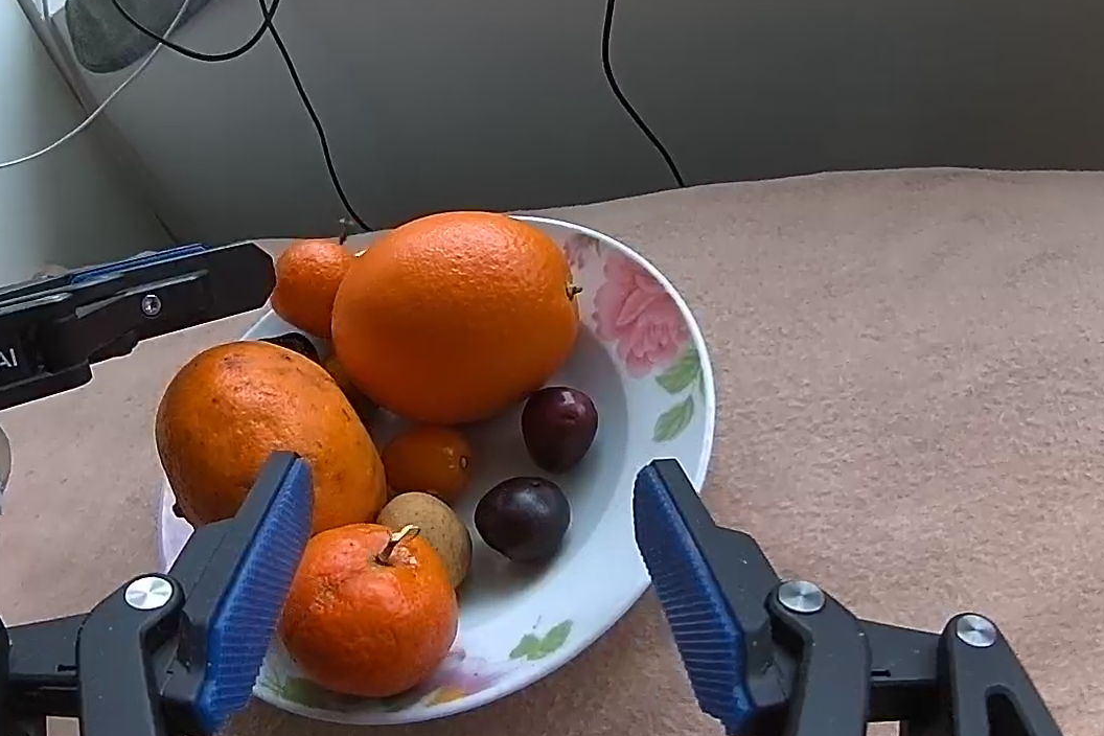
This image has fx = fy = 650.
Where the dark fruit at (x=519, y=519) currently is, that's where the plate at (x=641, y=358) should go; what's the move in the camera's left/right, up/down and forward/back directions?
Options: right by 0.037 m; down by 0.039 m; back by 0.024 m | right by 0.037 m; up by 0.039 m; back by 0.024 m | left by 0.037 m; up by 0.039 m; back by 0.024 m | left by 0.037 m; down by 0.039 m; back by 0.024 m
left by 0.037 m; down by 0.039 m; back by 0.024 m
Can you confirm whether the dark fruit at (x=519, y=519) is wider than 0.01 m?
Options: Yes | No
Yes
